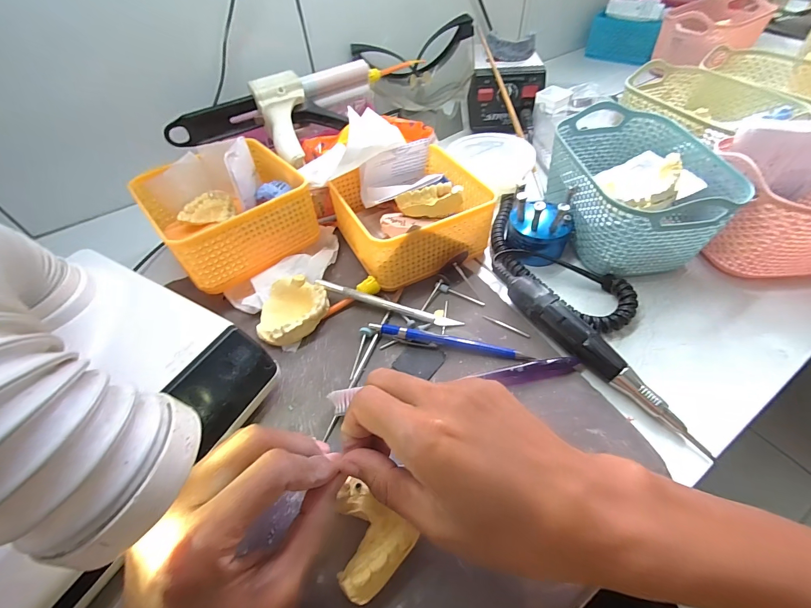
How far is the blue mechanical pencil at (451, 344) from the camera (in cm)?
29.3
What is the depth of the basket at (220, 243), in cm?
34.6
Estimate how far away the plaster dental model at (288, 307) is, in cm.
31.0
